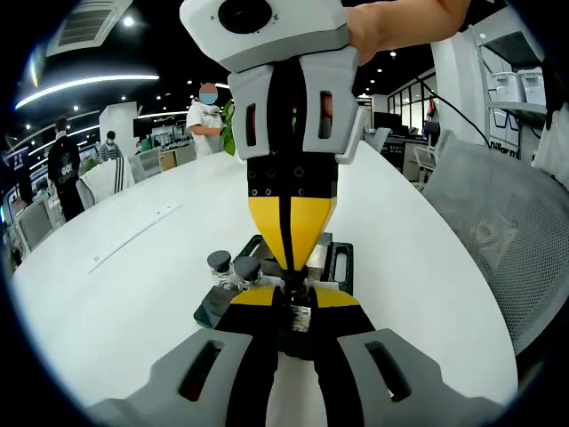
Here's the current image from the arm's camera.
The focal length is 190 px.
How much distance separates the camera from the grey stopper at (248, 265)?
12.3cm.
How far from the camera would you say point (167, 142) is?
483.9cm.
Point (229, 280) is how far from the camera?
12.8cm.
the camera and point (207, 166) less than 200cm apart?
Yep.
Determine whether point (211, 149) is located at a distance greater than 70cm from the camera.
Yep.
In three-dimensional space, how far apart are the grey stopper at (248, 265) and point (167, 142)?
650.1cm.
